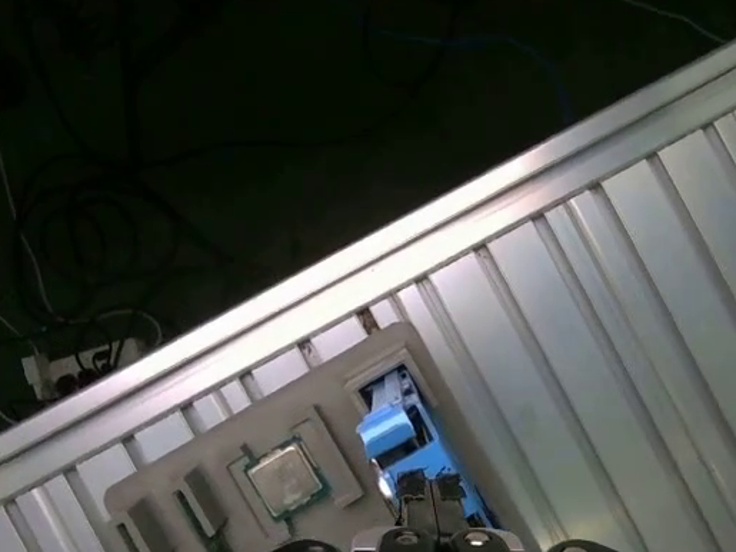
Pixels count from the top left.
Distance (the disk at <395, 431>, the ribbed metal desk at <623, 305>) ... 8.6 in
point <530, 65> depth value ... 46.3 in
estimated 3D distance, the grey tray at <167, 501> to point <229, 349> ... 3.7 in
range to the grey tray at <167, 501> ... 12.9 in
